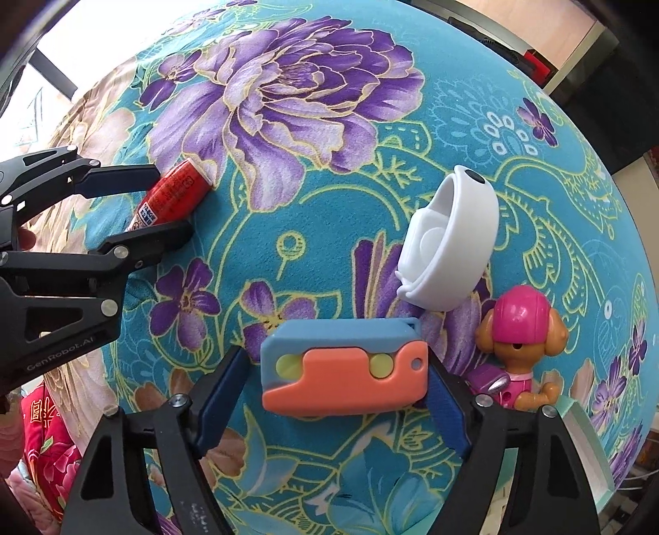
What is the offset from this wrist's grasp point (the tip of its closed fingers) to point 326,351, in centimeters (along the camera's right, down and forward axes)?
(-0.2, -1.2, -4.0)

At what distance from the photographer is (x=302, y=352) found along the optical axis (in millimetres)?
89

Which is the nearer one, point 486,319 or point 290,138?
point 486,319

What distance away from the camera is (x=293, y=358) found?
8.9cm

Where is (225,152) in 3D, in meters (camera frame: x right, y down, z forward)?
(-0.060, -0.077, 0.125)

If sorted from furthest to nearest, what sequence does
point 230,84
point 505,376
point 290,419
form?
point 230,84 > point 290,419 > point 505,376

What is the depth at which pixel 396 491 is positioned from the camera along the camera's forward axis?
0.103 m

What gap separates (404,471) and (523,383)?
0.254 ft

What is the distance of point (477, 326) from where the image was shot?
114mm

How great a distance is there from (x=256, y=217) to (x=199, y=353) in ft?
0.248

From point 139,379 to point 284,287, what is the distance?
0.349ft

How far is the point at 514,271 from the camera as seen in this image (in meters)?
0.115

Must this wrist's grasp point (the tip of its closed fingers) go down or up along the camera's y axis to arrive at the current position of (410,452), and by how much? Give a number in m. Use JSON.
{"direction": "down", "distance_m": 0.054}

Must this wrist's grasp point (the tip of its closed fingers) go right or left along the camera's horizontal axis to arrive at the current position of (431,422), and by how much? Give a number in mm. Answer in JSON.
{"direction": "right", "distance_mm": 53}

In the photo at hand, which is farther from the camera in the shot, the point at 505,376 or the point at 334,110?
the point at 334,110

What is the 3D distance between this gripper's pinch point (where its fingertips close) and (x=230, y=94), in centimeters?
18.1

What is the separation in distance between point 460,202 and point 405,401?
0.256 ft

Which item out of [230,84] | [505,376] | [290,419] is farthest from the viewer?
[230,84]

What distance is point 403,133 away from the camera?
0.403 feet

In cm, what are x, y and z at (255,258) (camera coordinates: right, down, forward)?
(-3.5, -1.2, 11.8)

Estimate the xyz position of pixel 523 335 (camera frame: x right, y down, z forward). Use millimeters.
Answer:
(84, 23, 83)

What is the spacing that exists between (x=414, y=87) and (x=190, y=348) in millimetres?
212

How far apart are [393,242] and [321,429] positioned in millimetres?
99

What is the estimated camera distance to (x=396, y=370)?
9.0cm

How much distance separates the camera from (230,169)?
0.406 ft

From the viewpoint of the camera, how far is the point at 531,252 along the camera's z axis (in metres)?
0.114
